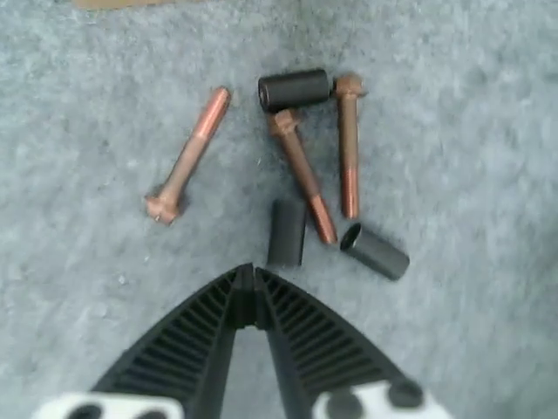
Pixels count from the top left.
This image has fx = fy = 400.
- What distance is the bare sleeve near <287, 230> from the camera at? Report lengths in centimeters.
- Roughly 18cm.
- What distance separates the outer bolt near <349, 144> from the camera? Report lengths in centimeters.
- Roughly 18cm.
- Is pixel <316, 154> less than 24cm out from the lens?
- Yes.
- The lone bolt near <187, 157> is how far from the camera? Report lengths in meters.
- Roughly 0.17m.
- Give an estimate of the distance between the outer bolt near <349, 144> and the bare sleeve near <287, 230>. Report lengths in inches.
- Roughly 2in.
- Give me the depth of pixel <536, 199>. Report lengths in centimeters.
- Roughly 21cm.
